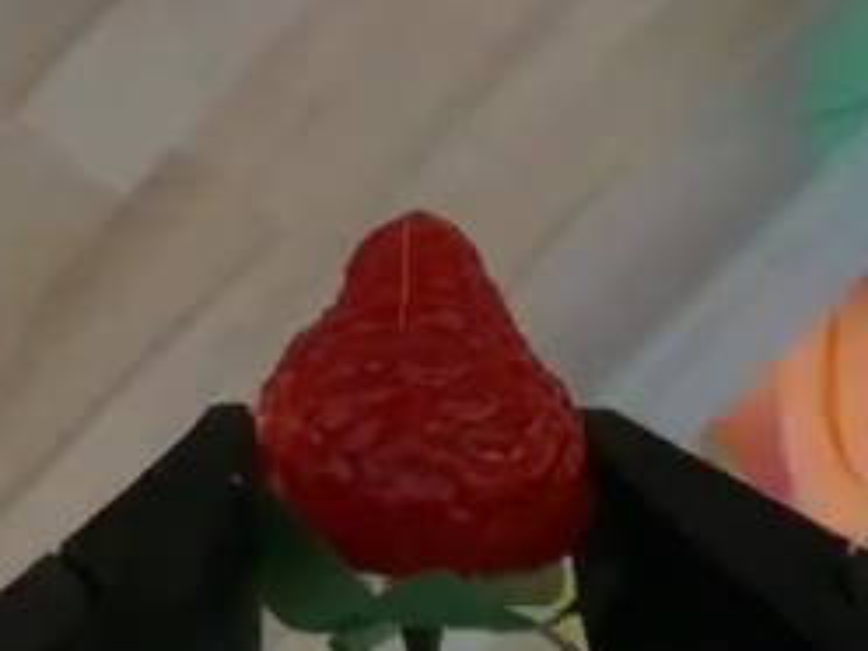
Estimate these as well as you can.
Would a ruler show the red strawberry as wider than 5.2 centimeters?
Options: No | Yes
No

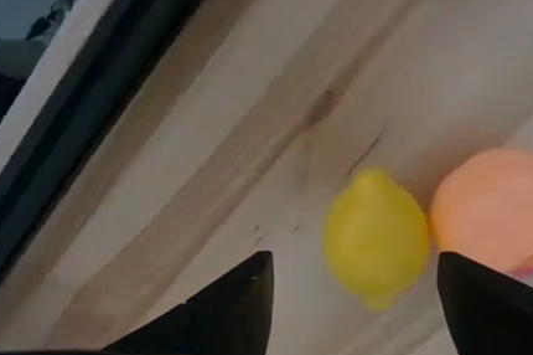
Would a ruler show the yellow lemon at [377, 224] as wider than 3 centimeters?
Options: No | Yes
Yes

